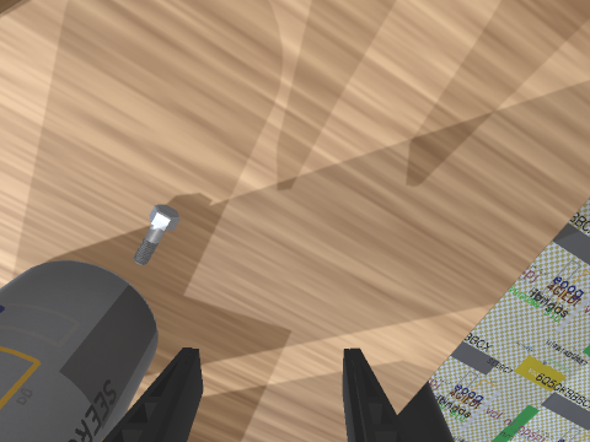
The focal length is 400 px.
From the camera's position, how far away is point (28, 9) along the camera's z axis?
5.36 inches

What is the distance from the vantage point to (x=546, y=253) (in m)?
0.866

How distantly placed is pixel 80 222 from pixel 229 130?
7.1 centimetres

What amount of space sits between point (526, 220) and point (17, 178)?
0.201 m

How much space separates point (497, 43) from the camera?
139 mm

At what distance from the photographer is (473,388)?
992mm

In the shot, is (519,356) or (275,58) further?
(519,356)

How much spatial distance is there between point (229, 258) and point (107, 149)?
0.205 ft

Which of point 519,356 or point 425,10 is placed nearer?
point 425,10

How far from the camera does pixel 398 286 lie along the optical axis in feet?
0.563

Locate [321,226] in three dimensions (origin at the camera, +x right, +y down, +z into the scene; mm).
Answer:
(11, 2, 162)

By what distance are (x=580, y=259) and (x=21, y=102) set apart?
1.035 meters

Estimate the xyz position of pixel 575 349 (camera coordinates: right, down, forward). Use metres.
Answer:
(0.675, 0.309, 0.952)

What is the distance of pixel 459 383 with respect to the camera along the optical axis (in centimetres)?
98.7

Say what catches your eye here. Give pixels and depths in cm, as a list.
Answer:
- bolt (156, 232): 15.5 cm

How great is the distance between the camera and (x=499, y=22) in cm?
13.7

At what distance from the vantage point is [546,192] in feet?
0.516
